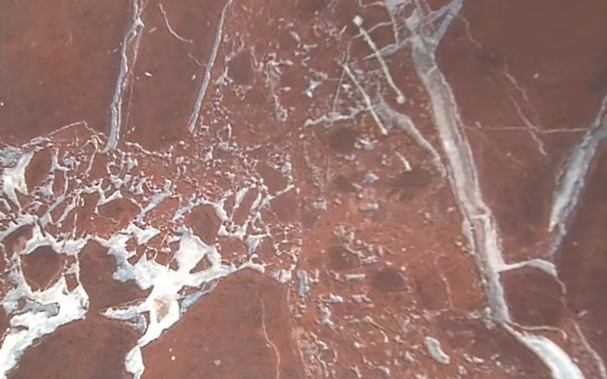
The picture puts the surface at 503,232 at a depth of 20.0 cm.
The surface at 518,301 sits 19.7 cm from the camera.
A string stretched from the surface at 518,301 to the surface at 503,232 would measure 2.2 cm.
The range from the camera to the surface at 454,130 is 20.8 cm.
